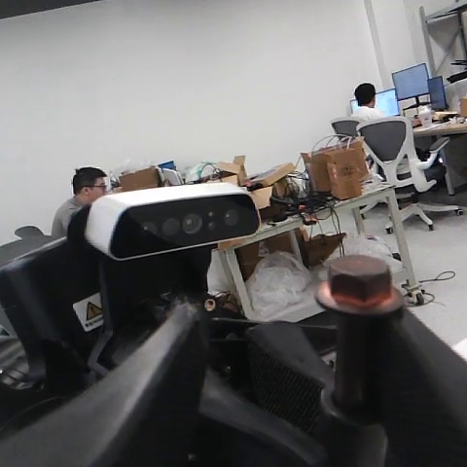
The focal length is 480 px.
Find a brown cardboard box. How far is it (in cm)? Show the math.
Pixel: (144, 179)
Opposite edges: (120, 182), (157, 176)
Size in pixels = √((157 − 120)² + (182 − 176)²) = 37 px
Physical size ≈ 27.4 cm
Depth = focal length × physical size ÷ size in pixels = 480 × 27.4 ÷ 37 = 355.5 cm
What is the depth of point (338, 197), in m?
2.595
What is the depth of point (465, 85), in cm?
408.1
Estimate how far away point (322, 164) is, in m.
2.628
